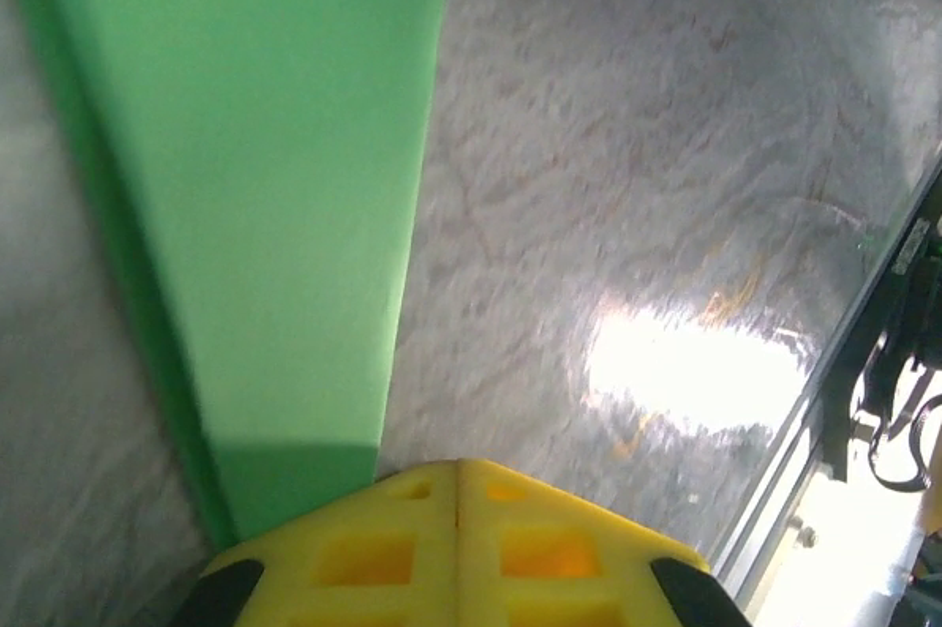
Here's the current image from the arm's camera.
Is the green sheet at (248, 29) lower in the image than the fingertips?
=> no
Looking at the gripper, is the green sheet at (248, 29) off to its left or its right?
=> left
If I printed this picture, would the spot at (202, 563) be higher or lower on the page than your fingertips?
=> lower
